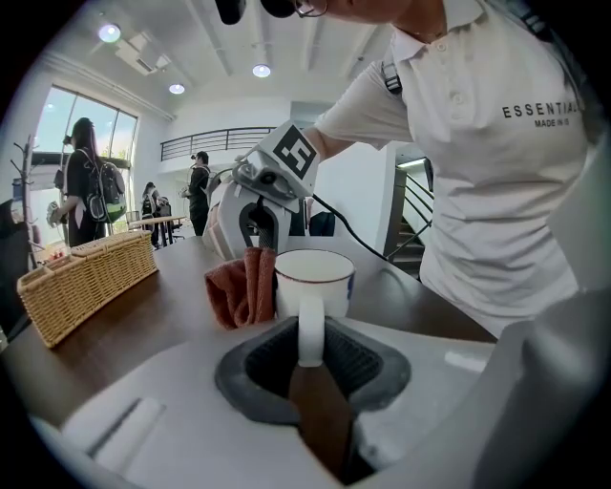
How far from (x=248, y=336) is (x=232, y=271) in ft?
0.162

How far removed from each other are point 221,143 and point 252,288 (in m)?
5.692

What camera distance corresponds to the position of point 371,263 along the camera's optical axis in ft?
1.283

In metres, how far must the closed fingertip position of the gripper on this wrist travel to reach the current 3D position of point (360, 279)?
0.220

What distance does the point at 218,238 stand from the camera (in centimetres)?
12.9

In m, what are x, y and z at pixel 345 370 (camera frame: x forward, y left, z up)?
(0.072, -0.024, -0.078)

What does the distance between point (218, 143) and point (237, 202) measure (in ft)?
18.547

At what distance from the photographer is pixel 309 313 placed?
100mm

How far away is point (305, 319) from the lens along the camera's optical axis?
3.83 inches

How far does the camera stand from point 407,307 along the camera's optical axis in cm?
20.4

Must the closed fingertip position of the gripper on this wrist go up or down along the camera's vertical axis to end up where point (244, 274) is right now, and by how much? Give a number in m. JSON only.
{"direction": "up", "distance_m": 0.032}

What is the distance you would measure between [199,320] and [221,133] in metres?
5.761

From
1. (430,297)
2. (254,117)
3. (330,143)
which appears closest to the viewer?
(430,297)

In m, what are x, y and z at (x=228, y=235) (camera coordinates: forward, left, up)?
(0.126, 0.074, 0.010)

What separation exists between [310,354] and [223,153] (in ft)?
18.355

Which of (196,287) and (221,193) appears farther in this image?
(196,287)

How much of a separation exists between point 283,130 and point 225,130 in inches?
220.97

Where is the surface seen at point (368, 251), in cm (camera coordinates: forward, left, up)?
(49.5, -22.5, -2.1)

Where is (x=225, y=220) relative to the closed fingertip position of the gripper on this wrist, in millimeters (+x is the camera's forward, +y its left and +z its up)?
(17, 86, 78)

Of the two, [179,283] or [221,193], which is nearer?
[221,193]

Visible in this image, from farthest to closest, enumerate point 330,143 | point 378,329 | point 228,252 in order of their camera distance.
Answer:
point 330,143, point 228,252, point 378,329

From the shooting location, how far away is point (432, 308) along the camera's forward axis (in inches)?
7.45

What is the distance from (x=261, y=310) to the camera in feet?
0.300

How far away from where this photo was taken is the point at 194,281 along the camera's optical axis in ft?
0.810

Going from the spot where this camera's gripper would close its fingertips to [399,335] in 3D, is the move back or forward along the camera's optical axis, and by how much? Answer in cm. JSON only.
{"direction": "back", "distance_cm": 4.5}

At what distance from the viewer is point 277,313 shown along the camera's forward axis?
11.1 cm

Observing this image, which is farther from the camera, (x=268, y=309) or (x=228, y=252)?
(x=228, y=252)
